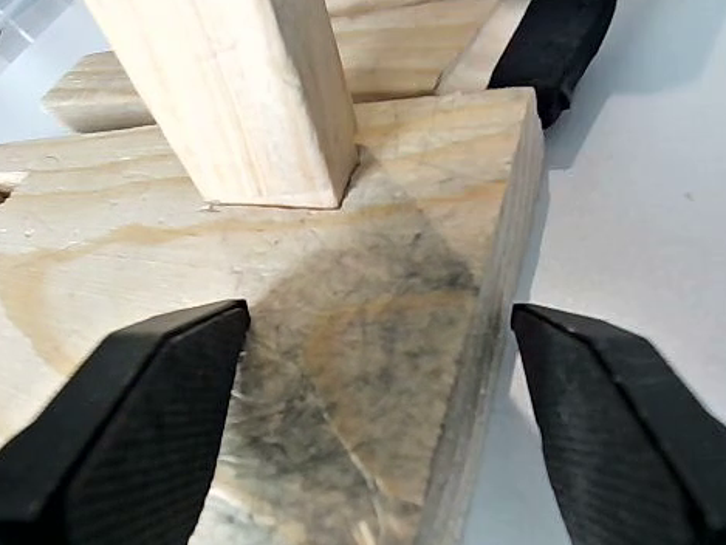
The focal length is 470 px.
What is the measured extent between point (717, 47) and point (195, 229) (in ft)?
0.509

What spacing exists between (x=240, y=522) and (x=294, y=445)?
15mm

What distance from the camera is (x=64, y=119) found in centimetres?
20.3

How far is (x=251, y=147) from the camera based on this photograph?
10.8cm

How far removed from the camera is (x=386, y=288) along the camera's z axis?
94 mm

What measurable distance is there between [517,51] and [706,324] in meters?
0.086

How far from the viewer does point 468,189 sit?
9.9 cm

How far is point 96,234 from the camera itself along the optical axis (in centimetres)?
14.0

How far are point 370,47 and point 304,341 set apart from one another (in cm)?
10.7

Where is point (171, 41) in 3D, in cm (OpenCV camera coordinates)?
(-3.8, -4.6, 9.5)

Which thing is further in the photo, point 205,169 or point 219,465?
point 205,169

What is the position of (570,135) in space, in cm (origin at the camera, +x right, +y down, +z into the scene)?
(6.1, -4.0, 13.7)

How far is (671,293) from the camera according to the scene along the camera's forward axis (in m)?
0.103

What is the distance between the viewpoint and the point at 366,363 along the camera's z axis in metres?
0.087

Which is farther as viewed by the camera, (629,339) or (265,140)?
(265,140)

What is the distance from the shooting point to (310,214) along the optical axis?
11.3 centimetres

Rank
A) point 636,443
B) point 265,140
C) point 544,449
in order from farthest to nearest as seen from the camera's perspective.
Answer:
point 265,140, point 544,449, point 636,443

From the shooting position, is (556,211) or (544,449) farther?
(556,211)

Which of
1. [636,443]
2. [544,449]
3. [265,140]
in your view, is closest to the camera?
[636,443]

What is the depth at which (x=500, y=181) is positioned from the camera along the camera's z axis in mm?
97

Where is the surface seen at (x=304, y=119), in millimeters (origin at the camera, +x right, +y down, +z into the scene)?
(-12, -32, 99)

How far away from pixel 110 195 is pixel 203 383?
0.094m
